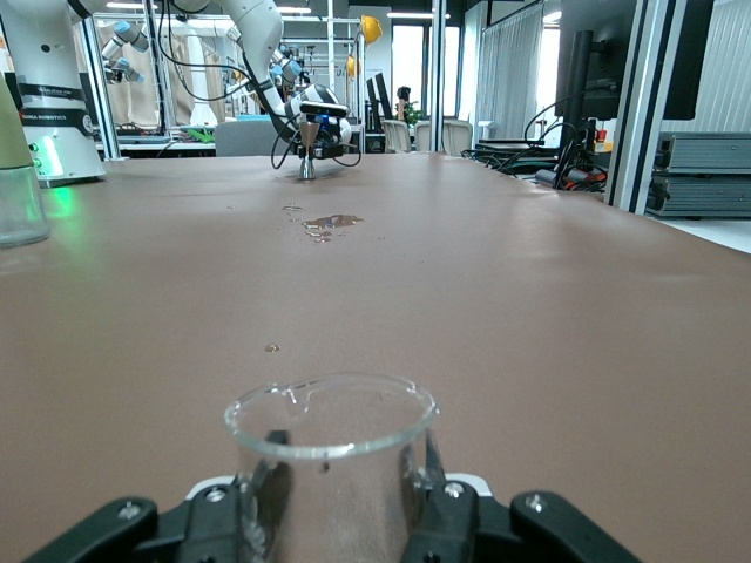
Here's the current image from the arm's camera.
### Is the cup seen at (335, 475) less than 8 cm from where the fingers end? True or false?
true

